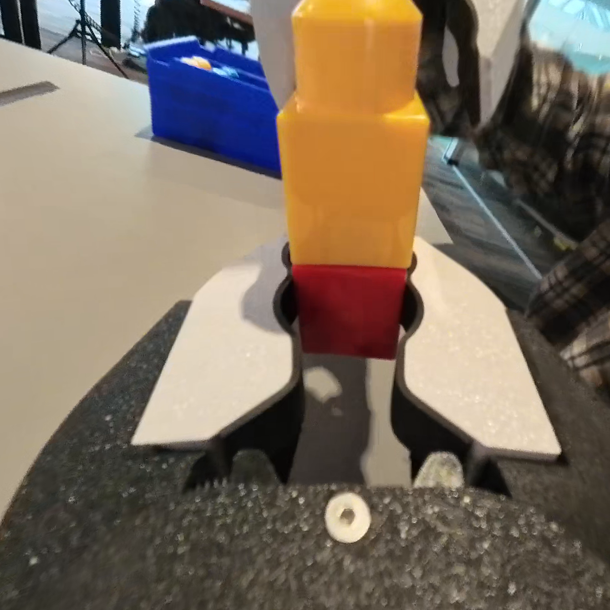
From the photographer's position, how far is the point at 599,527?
51mm

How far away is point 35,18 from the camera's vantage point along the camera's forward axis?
2.56 meters

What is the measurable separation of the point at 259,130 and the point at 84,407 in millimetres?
472

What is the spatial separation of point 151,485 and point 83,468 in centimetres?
1.2

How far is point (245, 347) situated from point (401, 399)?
0.115ft

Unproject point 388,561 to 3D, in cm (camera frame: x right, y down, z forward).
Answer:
(1.1, 3.1, 4.8)

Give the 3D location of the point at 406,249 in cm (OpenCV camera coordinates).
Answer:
(2.7, -1.5, 9.2)

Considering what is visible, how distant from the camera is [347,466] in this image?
8.70 inches

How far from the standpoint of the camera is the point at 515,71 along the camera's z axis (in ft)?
0.95

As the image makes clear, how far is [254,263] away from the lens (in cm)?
10.9

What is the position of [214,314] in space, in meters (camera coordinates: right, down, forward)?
(-0.021, 0.001, 0.093)

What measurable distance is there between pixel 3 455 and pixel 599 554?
224mm

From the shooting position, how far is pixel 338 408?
0.25 meters

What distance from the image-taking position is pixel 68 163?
0.39 m

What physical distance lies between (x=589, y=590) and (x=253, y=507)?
1.67 inches

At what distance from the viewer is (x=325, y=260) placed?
0.10 m

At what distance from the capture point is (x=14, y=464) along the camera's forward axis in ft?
0.62
